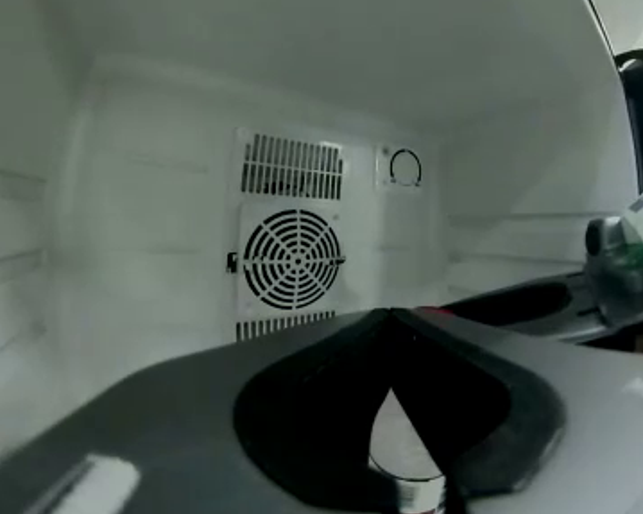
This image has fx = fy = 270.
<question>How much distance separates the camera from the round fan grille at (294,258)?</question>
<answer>22.5 cm.</answer>
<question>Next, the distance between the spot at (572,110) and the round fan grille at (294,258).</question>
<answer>27.1 cm.</answer>
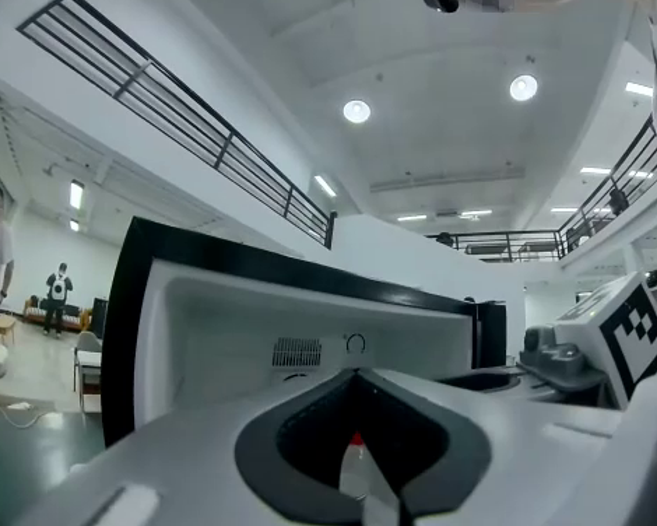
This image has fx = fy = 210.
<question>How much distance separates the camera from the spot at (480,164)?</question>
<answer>505.4 cm.</answer>
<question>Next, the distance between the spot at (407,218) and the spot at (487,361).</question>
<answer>868.4 cm.</answer>
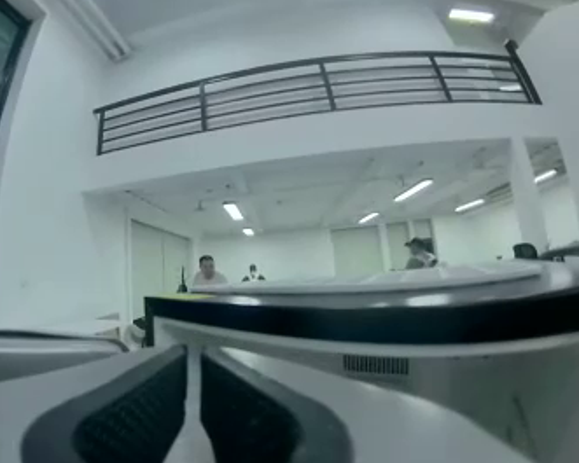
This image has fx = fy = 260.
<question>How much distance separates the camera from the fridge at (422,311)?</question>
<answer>15.0 cm.</answer>
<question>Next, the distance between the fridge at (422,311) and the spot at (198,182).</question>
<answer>389.0 cm.</answer>
